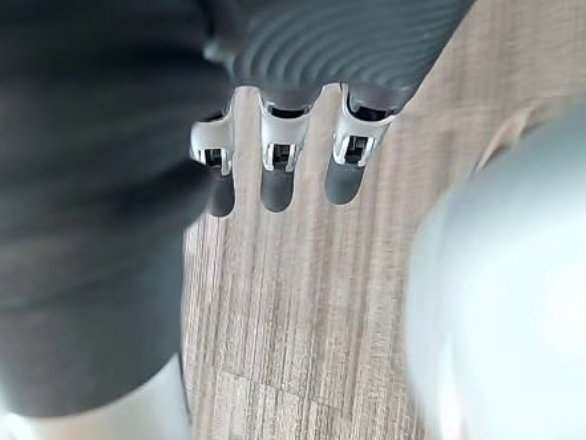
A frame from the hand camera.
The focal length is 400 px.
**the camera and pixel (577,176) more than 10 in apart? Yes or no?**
No.

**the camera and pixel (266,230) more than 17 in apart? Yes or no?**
Yes.

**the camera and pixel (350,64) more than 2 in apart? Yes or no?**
Yes.

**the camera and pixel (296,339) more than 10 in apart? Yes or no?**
Yes.

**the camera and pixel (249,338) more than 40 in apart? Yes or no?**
No.

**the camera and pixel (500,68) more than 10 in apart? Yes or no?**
Yes.

